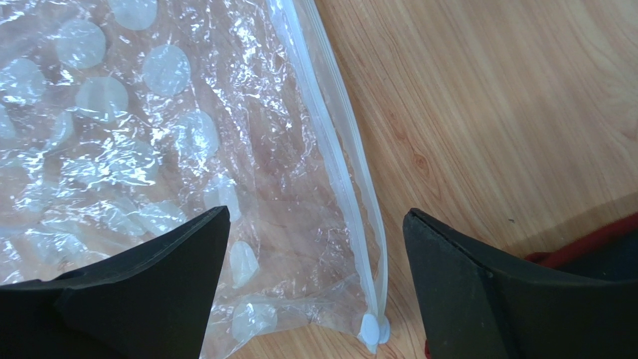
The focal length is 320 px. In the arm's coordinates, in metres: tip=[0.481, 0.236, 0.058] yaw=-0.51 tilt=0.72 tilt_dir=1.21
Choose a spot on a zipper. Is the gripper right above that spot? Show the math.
Zipper: at (341, 179)
Where the gripper would land: (322, 197)
Offset right in the picture ≈ 0.011 m
Offset up in the picture ≈ 0.011 m
Picture right, in the arm's axes = (cos(yaw), sin(yaw)) = (cos(-0.51), sin(-0.51)) = (0.873, -0.488)
Picture up, in the arm's axes = (-sin(yaw), cos(yaw)) = (0.488, 0.873)
Move = offset right × picture right + offset up × picture up = 0.011 × (0.873, -0.488) + 0.011 × (0.488, 0.873) = (0.015, 0.004) m
New position = tip + move = (0.481, 0.236) + (0.015, 0.004) = (0.496, 0.240) m
Distance to move = √(0.015² + 0.004²) = 0.016 m
Lined up (within 0.02 m)? 0.016 < 0.02, so yes
